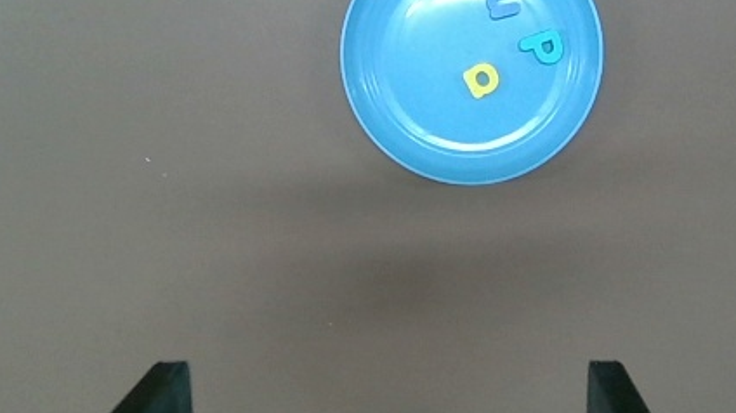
How far should the end effector advance along its axis to be level with the blue plate at 473,32 (cm)? -> Still 36.8 cm.
Should the end effector go left or right so it's aligned with the blue plate at 473,32? -> My answer: right.
